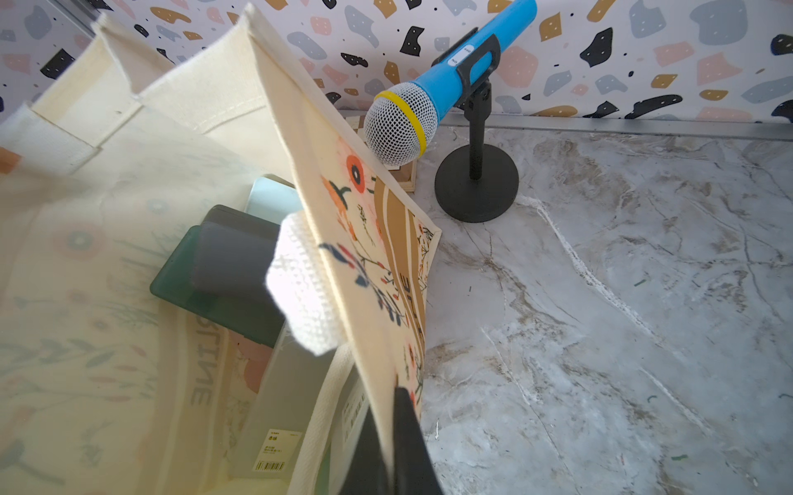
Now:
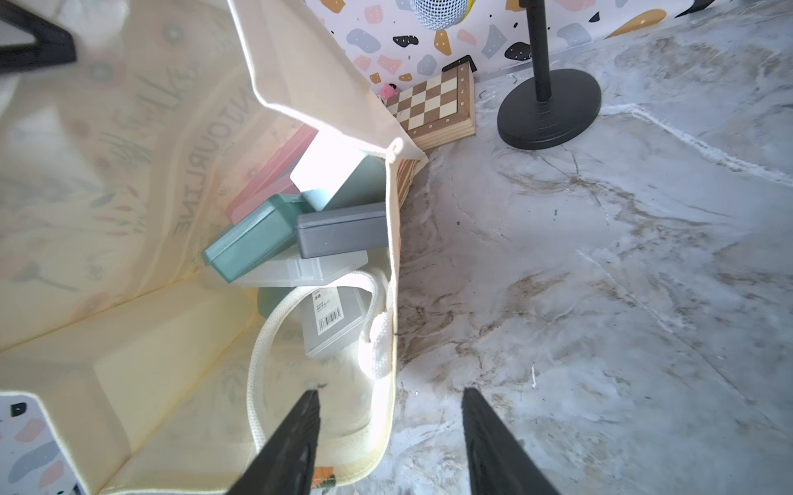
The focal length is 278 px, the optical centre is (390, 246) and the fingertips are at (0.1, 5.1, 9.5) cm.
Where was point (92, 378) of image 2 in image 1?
out of view
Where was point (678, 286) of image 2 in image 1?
[539, 370]
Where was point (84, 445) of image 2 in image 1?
out of view
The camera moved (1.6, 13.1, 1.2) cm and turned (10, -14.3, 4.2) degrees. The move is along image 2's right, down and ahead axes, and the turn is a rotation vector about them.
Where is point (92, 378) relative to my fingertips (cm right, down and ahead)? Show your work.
In image 1: out of view, so can't triangulate
Depth: about 17.6 cm
Right of the camera: about -18.9 cm
Down from the camera: about 7.9 cm
Offset = (right, down, depth) - fingertips = (-18.9, 7.9, 17.6) - (0.1, 5.1, 9.5) = (-19.0, 2.8, 8.1) cm
Between the fingers? no
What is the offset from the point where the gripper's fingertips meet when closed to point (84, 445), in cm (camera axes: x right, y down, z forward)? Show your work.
In image 1: out of view, so can't triangulate
Depth: about 15.2 cm
Right of the camera: about -16.8 cm
Down from the camera: about 10.2 cm
Offset = (right, down, depth) - fingertips = (-16.8, 10.2, 15.2) - (0.1, 5.1, 9.5) = (-16.9, 5.1, 5.7) cm
Between the fingers? no
